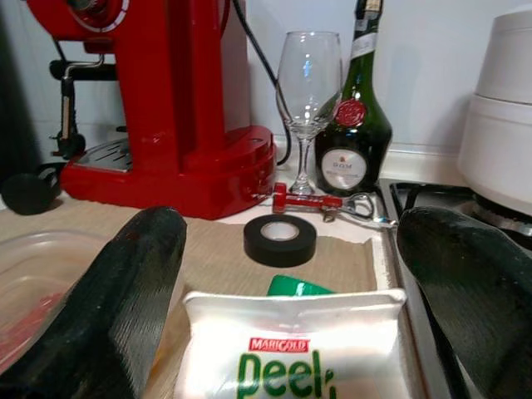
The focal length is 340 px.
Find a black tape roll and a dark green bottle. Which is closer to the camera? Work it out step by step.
Black tape roll: pixel (278, 240), depth ~ 31.7 cm
Dark green bottle: pixel (352, 145), depth ~ 40.9 cm
Depths: 31.7 < 40.9
Closer: black tape roll
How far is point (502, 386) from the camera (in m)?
0.066
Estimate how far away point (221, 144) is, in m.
0.402
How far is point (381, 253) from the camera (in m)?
0.318
